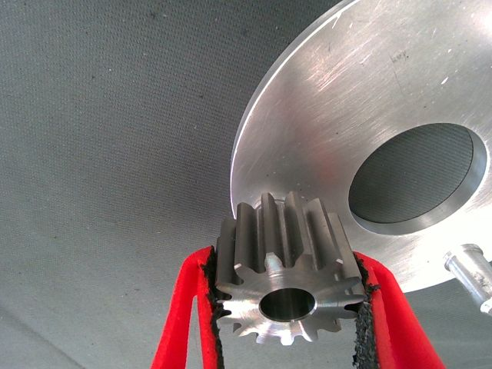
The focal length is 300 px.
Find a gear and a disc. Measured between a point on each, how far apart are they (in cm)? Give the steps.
Gear: at (289, 274), depth ≈ 7.6 cm
Disc: at (380, 90), depth ≈ 8.9 cm
Difference across the image ≈ 5.9 cm
Depth difference = 8.9 − 7.6 = 1.3 cm
Total distance = √(difference across the image² + depth difference²) = √(5.9² + 1.3²) = 6.0 cm
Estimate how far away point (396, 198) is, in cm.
12.1
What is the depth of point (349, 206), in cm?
11.8
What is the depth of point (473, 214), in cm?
12.1
